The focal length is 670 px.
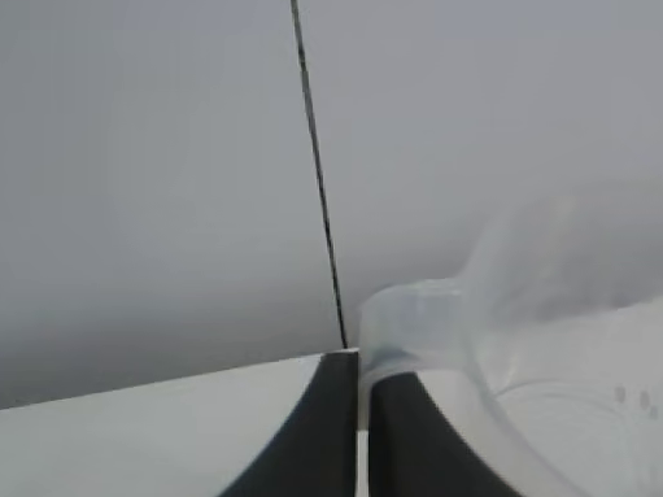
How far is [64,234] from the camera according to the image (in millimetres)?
512

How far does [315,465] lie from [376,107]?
410 millimetres

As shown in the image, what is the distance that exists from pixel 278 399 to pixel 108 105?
22.7 cm

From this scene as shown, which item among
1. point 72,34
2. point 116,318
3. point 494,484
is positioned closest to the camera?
point 494,484

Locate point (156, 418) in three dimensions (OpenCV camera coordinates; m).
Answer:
(-0.121, 0.118, 0.476)

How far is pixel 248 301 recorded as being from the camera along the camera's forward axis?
57.6 cm

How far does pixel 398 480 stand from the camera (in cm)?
7.8

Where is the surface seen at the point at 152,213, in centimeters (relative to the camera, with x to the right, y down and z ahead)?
(-13.3, -2.6, 50.9)

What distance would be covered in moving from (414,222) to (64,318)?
0.974 ft

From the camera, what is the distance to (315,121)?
0.475m

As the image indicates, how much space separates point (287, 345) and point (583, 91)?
1.073 ft

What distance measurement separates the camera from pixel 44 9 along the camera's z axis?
40.1 centimetres

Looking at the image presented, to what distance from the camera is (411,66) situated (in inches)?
17.56

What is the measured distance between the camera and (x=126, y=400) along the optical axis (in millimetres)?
501

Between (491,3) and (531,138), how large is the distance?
117 millimetres

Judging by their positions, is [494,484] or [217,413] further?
[217,413]

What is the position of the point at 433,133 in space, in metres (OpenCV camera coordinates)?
(0.075, -0.085, 0.488)

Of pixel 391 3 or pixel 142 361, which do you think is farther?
pixel 142 361

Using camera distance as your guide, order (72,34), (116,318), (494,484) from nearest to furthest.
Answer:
(494,484), (72,34), (116,318)

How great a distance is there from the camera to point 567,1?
0.424m

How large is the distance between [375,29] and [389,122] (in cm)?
7.5

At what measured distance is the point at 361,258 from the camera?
0.560 metres

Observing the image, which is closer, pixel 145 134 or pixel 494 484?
pixel 494 484
